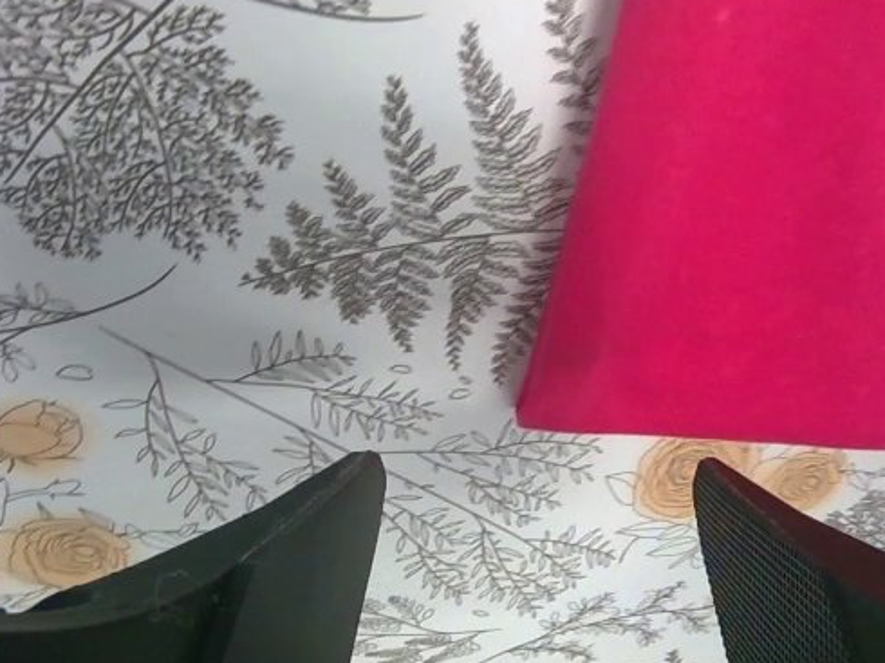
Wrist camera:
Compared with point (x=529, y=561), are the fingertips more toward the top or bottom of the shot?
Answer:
top
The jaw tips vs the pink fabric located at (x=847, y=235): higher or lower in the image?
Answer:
lower
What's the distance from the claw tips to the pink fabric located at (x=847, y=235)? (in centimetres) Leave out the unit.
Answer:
9.6
